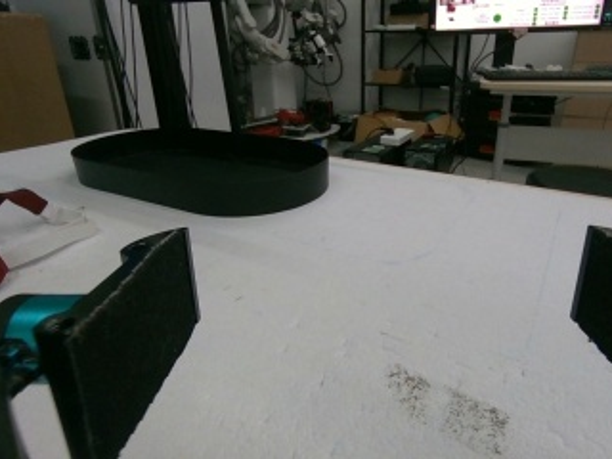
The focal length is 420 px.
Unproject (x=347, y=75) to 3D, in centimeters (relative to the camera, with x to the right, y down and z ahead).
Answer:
(33.1, -122.1, 327.6)

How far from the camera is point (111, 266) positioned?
10.97 inches

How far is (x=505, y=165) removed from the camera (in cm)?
205.7

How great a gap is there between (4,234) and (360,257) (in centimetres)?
27.5

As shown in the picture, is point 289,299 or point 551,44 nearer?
point 289,299

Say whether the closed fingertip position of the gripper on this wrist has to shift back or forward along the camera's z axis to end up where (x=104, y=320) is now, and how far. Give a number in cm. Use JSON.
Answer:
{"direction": "back", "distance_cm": 4.7}

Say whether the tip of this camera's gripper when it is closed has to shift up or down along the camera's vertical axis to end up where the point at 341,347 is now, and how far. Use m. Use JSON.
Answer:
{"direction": "down", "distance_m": 0.049}

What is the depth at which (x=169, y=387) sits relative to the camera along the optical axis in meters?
0.18

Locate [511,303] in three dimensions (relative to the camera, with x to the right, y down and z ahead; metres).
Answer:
(0.112, 0.040, 0.218)

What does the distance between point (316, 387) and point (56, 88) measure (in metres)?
1.88

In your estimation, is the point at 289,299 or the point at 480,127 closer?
the point at 289,299

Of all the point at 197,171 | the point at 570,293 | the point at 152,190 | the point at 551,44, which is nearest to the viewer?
the point at 570,293

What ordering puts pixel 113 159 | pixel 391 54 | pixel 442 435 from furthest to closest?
1. pixel 391 54
2. pixel 113 159
3. pixel 442 435

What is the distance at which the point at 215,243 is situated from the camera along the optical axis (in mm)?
303

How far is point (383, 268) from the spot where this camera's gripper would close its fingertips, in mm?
152

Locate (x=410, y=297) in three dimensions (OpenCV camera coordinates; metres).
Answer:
(0.059, 0.038, 0.229)

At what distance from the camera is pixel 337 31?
314.9cm

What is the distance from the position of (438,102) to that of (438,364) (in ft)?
10.31

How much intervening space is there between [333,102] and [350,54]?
39.5cm

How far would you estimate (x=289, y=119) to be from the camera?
9.357 feet

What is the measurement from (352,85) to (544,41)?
1.38 meters

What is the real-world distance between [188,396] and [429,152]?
1704 millimetres

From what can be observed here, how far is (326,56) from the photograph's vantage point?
3097mm

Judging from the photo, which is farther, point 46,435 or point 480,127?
point 480,127

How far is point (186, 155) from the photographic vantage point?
534mm

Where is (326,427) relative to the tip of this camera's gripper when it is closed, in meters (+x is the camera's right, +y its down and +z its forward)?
(-0.010, 0.068, 0.045)

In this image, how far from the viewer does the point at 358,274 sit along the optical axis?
25.4cm
